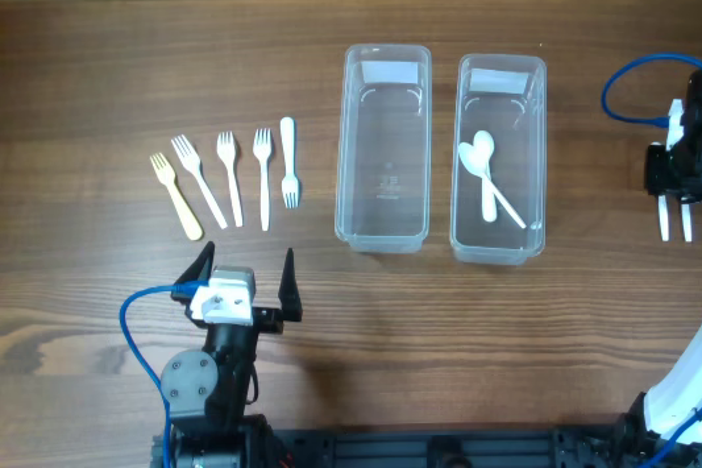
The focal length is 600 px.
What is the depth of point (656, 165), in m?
0.868
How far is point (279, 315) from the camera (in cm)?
73.0
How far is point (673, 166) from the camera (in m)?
0.824
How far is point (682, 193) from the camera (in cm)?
86.0
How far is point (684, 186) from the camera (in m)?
0.847
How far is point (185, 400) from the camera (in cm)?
57.5
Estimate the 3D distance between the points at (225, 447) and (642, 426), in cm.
46.1
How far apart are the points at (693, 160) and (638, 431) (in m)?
0.345
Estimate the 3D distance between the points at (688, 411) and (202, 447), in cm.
51.2
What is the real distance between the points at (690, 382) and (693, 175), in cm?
31.9
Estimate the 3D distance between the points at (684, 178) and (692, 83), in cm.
12.6
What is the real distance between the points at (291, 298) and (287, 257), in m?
0.064
